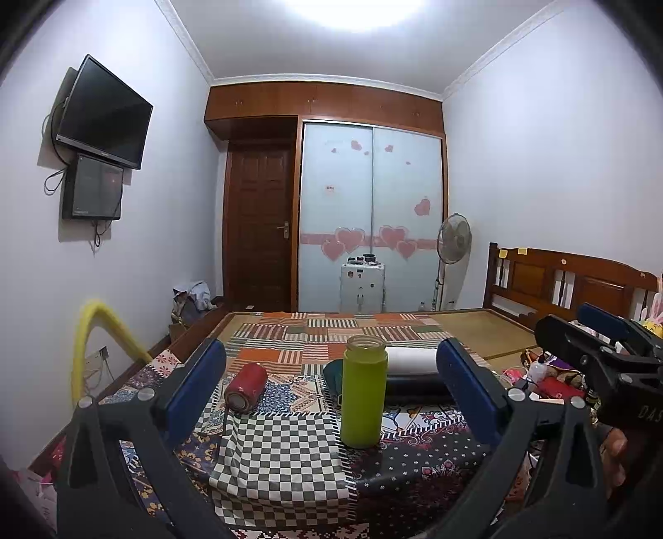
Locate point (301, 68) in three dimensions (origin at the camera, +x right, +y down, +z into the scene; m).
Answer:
(-0.303, -1.950, 1.933)

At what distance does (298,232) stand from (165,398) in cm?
231.9

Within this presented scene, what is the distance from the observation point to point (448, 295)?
2333 mm

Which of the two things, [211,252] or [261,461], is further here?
[211,252]

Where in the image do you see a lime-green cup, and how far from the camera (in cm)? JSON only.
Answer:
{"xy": [364, 394], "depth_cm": 30.6}

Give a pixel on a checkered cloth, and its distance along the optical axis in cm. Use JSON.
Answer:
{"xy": [278, 452], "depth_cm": 30.0}

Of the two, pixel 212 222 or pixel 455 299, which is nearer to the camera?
pixel 455 299

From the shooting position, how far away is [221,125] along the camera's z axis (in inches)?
87.58

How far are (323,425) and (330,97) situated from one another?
263.6 centimetres

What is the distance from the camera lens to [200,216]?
2.332m

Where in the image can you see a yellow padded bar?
(81, 345)

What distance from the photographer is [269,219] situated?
286.0 centimetres

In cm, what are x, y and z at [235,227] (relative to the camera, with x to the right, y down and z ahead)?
(-113.5, -46.3, 283.7)

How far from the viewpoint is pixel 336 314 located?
1.591 meters

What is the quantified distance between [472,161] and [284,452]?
2.394 m

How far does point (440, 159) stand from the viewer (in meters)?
2.333

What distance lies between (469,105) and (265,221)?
2511 millimetres

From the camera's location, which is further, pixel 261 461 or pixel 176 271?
pixel 176 271

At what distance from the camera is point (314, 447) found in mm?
317

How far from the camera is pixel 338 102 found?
2.152m

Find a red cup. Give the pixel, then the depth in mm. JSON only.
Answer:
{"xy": [245, 388], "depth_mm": 397}
